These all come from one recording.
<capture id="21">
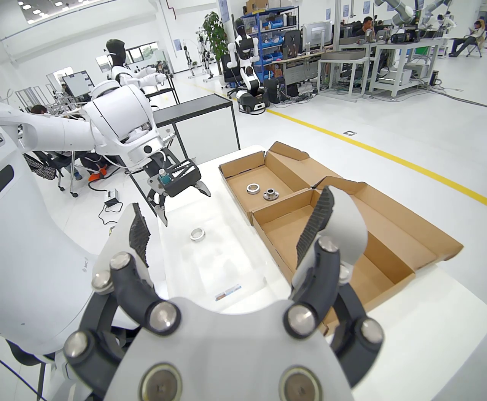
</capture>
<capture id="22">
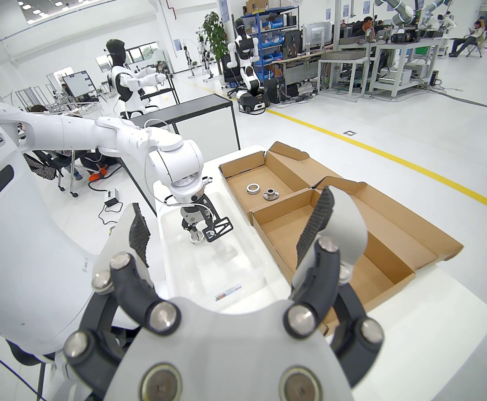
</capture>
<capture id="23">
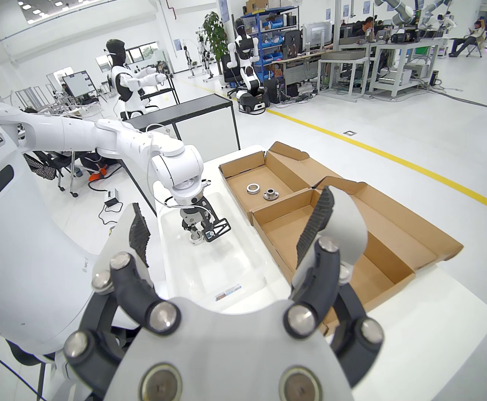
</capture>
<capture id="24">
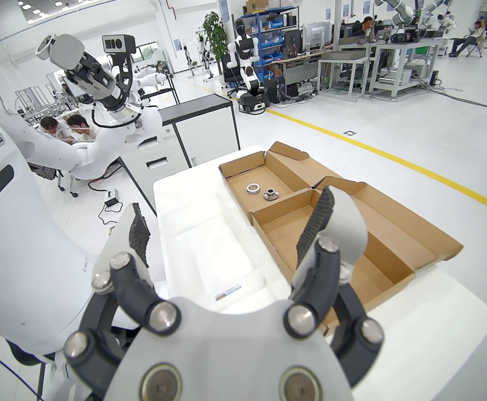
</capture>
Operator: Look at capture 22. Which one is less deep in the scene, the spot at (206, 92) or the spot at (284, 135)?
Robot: spot at (284, 135)
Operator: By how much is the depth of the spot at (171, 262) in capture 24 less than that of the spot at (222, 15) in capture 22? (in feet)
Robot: 12.6
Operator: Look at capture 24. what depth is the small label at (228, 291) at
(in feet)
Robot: 1.4
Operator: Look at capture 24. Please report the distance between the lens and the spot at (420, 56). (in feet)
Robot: 10.7
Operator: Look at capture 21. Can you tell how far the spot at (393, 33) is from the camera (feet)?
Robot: 10.3
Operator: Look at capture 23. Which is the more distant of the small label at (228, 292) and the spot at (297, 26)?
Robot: spot at (297, 26)
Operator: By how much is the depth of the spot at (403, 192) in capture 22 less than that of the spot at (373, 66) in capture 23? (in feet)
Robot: 5.5
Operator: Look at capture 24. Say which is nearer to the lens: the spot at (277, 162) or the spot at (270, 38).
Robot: spot at (277, 162)
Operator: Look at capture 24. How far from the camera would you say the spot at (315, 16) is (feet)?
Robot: 13.3
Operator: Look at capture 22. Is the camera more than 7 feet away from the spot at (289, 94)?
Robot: Yes
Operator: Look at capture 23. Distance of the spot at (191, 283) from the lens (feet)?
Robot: 1.5
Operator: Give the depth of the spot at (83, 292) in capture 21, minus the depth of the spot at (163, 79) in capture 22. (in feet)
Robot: -4.3
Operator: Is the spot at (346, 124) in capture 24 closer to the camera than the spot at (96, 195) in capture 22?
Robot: No
